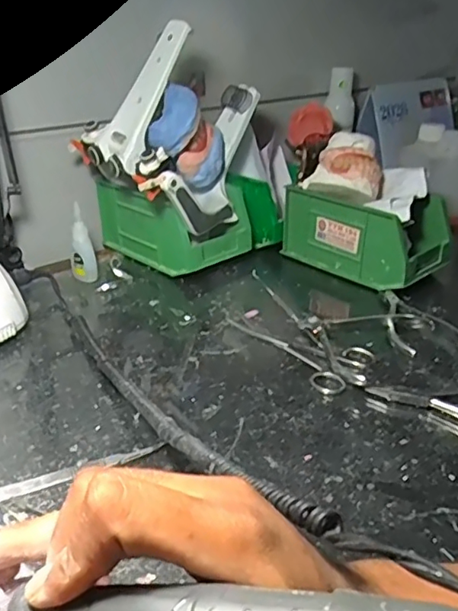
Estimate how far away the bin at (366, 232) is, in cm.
66.0
